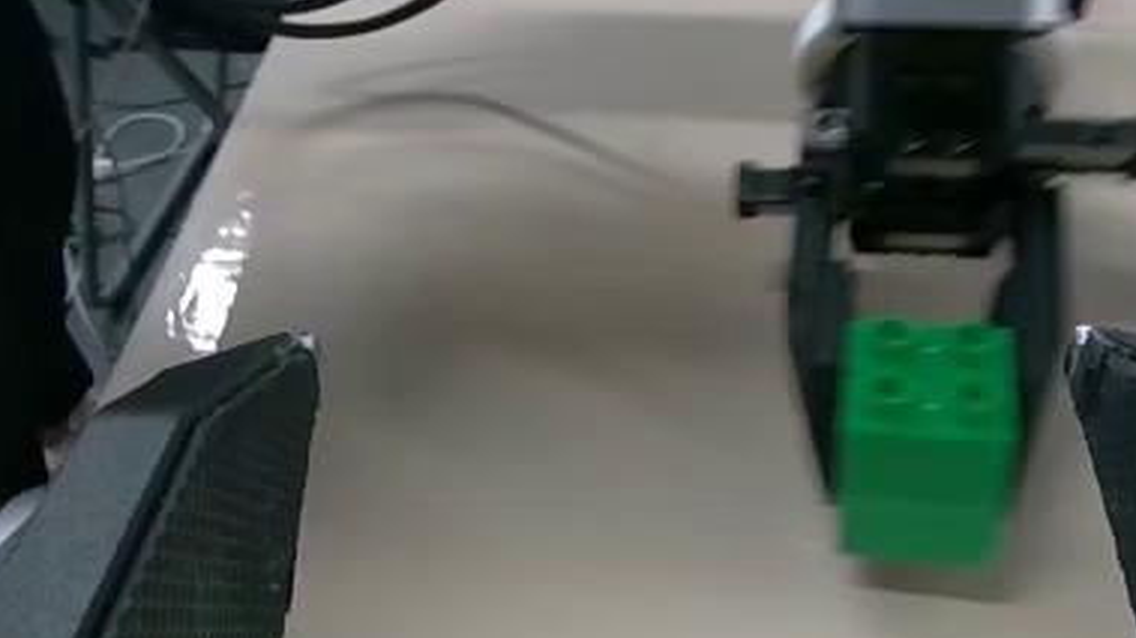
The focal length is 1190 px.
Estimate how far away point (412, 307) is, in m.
0.331
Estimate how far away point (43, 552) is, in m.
0.065
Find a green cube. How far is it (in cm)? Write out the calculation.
Location: (927, 411)
Edge pixels: (920, 560), (936, 324)
Apparent size = sqrt((936 - 920)**2 + (560 - 324)**2) = 237 px
Real size ~ 4.7 cm
Distance = focal length * real size / apparent size = 1190 * 4.7 / 237 = 23.6 cm
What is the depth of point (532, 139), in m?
0.385
